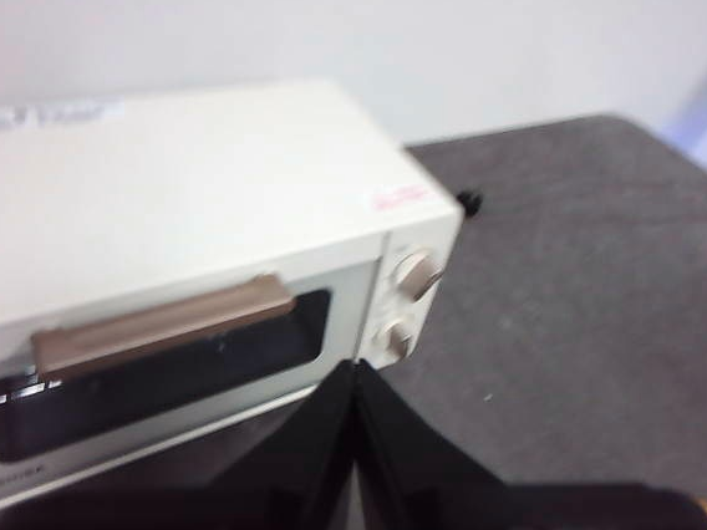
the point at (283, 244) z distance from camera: 0.34 metres
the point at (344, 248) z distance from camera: 0.36 metres
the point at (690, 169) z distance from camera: 0.92 metres
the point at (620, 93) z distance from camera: 1.01 metres
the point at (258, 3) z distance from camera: 0.61 metres
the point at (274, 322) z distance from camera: 0.39 metres
